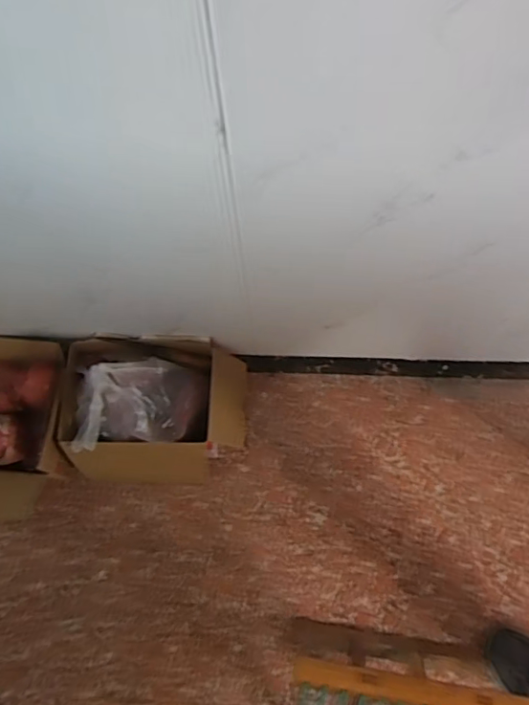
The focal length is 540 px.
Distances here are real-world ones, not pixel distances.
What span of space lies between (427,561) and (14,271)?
838mm

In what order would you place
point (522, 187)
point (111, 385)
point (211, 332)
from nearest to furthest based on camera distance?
point (522, 187), point (111, 385), point (211, 332)

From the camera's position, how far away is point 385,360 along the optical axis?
1025mm

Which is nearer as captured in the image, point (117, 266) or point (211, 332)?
point (117, 266)

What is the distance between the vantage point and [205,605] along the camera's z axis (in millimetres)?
963

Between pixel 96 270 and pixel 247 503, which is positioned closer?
pixel 96 270

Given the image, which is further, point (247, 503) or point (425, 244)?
point (247, 503)

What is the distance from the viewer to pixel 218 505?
1011 mm

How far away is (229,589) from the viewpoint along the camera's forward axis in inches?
38.20

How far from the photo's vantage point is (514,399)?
1.073 meters

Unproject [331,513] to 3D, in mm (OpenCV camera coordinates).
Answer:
(126, 303, 1011)

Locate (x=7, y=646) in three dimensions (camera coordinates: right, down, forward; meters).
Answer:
(-0.451, 0.515, 0.939)

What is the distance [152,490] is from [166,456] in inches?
2.79

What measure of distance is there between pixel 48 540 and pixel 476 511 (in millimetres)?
803

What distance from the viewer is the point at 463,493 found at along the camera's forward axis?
1021 millimetres

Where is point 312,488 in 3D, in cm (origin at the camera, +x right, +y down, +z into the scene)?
(9.2, 26.0, 102.5)

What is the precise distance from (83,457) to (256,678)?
0.483 m

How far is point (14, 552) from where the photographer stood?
0.984 meters

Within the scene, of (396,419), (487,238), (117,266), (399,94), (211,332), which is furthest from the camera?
(396,419)

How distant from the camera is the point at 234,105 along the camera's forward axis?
43.4 centimetres

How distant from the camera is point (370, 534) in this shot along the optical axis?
998mm

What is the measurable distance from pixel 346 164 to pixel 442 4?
159mm

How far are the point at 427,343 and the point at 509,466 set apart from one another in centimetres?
30.9
